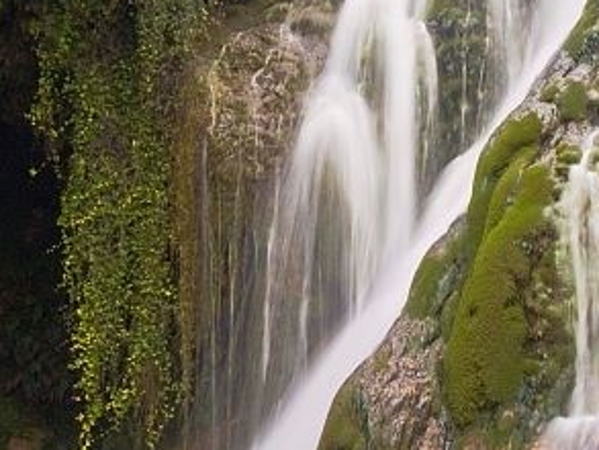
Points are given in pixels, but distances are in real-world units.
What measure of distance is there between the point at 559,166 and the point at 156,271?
10.4 feet

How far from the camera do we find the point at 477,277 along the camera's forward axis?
6.46m

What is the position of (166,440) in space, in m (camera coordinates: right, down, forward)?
(-1.01, 1.64, 9.22)

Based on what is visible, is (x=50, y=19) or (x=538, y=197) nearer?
(x=538, y=197)

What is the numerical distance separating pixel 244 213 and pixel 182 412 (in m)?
1.56

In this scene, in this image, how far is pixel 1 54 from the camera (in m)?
8.97

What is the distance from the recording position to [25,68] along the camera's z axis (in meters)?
9.22

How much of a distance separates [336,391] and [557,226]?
1.99 meters

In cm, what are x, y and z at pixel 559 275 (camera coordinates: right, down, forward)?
(137, 26, 628)

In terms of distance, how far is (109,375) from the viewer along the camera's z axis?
29.8 feet

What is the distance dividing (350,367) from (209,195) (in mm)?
1682

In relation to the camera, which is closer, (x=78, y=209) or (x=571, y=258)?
(x=571, y=258)

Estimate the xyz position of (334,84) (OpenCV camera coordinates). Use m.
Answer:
(0.27, -1.07, 9.07)

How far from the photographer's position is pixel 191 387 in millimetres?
8702

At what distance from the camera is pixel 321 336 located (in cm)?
820

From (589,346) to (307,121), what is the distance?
338cm

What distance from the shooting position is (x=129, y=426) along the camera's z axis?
958 centimetres

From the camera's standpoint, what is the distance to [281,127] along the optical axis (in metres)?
8.76

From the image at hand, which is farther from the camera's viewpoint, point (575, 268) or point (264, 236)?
point (264, 236)

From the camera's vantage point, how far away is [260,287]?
8.42 meters

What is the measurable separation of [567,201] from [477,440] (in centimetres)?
140
